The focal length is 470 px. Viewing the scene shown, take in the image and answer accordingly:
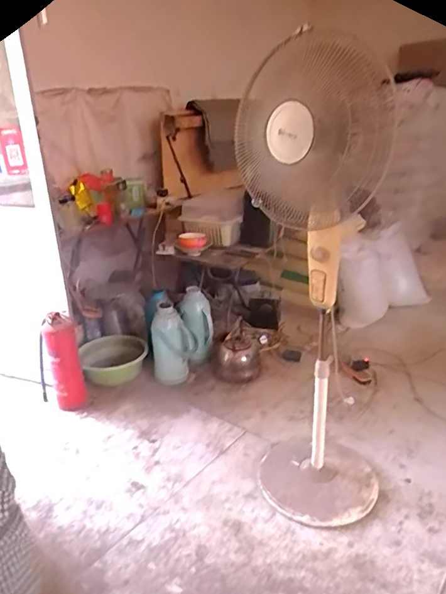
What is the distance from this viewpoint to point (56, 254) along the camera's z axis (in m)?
2.055

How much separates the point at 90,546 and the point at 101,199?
1.853 metres

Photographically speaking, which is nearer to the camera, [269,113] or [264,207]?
[269,113]

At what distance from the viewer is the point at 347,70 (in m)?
1.259

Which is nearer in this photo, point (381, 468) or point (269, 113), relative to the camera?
point (269, 113)

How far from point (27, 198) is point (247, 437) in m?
1.438

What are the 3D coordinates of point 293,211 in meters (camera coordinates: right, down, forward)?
(0.188, -0.227, 1.241)

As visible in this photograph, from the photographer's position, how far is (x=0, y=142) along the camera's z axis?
2.042m

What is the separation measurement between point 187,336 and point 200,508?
0.901 metres

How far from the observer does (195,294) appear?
8.215 ft

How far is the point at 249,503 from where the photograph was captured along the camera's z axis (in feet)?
5.069

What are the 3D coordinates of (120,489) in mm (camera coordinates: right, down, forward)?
(-359, 676, 1638)

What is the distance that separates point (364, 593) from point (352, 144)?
3.869ft

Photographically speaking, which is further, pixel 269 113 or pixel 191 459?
pixel 191 459

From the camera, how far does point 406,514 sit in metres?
1.471

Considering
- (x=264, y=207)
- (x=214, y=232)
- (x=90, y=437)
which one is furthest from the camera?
(x=214, y=232)

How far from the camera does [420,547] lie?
4.446 feet

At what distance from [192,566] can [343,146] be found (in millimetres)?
1231

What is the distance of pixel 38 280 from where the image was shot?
206.5cm

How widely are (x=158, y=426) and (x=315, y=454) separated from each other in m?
0.708

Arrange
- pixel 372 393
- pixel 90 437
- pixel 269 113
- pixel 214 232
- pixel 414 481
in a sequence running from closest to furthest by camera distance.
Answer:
pixel 269 113 → pixel 414 481 → pixel 90 437 → pixel 372 393 → pixel 214 232

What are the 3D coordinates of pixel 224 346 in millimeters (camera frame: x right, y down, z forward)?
(8, 250, 2334)

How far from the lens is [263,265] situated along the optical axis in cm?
287.9
